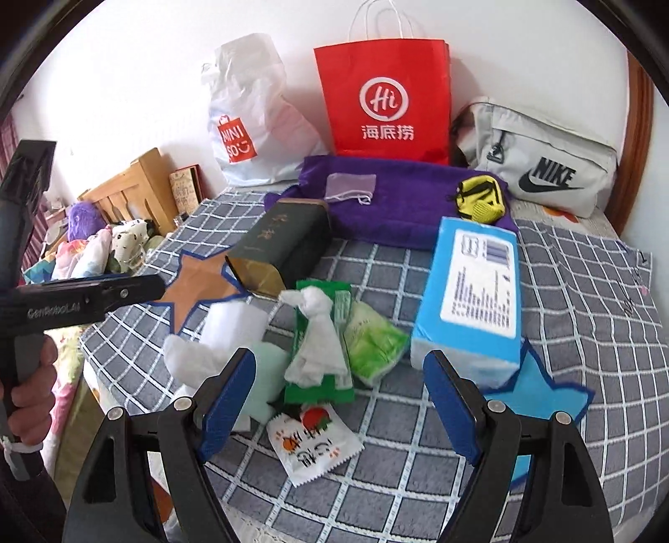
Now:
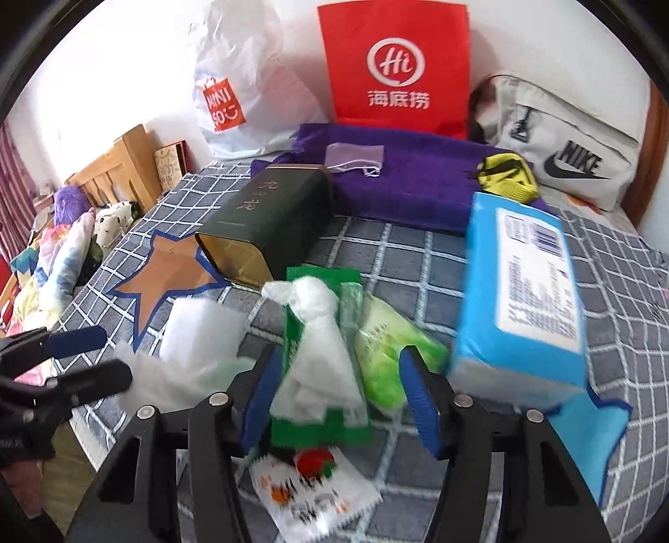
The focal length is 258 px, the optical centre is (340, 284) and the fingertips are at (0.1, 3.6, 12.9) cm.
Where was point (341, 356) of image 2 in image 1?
[334, 341]
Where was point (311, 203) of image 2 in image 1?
[315, 232]
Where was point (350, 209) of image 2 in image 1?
[345, 233]
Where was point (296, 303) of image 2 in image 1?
[303, 305]
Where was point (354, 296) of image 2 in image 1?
[344, 300]
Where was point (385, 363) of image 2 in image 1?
[366, 346]
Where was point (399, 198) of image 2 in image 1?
[385, 224]
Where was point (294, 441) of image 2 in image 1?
[301, 399]
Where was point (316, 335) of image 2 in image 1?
[317, 327]
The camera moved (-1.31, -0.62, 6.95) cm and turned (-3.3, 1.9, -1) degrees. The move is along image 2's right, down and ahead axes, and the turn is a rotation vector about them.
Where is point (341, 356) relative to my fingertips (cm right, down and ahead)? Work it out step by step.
In image 1: (334, 341)
Lens distortion: small
With the camera's turn undone = (334, 341) rotated by (3.3, -1.9, 1) degrees = (325, 325)
Disparity in y = 325 - 356 = -31 px
Pixels from centre = 325 - 284 = 41 px
Depth = (focal length × move down - pixels from centre × move ahead) / disparity = (258 × (-0.62) - 41 × 6.95) / (-31) = (-159.96 - 284.95) / (-31) = -444.91 / (-31) = 14.4 cm
Right of the camera = (x - centre x) × depth / focal length = (341 - 340) × 14.4 / 258 = 0.1 cm
Down from the camera = (y - centre y) × depth / focal length = (356 - 284) × 14.4 / 258 = 4.0 cm
From the fingertips = (right, down, depth) - fingertips = (0.1, 4.0, 14.4) - (0.1, 3.6, 12.9) = (0.0, 0.4, 1.5) cm
Between the fingers? maybe
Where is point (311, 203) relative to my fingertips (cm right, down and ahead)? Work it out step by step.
In image 1: (315, 232)
Lens distortion: too large to triangulate
Depth by eye ≈ 22.1 cm
Right of the camera ≈ -2.5 cm
Down from the camera ≈ -7.2 cm
From the fingertips = (right, down, depth) - fingertips = (-2.5, -7.2, 22.1) - (0.1, 3.6, 12.9) = (-2.6, -10.8, 9.2) cm
Between the fingers? no
